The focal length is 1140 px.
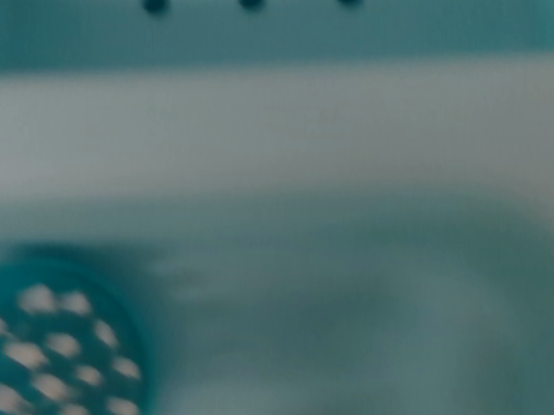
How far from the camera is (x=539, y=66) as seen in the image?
150mm

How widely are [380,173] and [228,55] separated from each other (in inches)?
1.99

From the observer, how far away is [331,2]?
0.631ft

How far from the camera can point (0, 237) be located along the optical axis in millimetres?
184

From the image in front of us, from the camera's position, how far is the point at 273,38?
191 millimetres

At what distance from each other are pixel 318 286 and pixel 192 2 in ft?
0.176

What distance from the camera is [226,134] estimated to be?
0.485 ft

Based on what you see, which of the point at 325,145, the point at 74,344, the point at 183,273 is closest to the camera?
the point at 325,145

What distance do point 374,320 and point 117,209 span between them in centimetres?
6.4

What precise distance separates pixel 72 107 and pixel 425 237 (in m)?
0.064

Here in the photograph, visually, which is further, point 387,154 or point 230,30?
point 230,30

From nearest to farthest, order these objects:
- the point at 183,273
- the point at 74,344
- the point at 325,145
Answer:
the point at 325,145
the point at 74,344
the point at 183,273

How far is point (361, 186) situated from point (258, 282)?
56 millimetres

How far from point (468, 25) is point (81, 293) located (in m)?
0.076

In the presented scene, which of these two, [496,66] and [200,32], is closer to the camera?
[496,66]

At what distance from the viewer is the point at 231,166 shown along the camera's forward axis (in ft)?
0.487

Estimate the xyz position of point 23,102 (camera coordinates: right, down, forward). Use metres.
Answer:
(-0.033, -0.014, 0.146)

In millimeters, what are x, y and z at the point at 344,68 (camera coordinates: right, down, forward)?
(8, -18, 149)

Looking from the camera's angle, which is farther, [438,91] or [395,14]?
[395,14]

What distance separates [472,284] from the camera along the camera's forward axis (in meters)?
0.195

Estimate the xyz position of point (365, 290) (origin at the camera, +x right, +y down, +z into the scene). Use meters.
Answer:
(0.015, 0.015, 0.204)

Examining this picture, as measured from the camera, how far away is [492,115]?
0.490 ft

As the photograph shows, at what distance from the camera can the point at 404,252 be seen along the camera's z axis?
0.197 metres
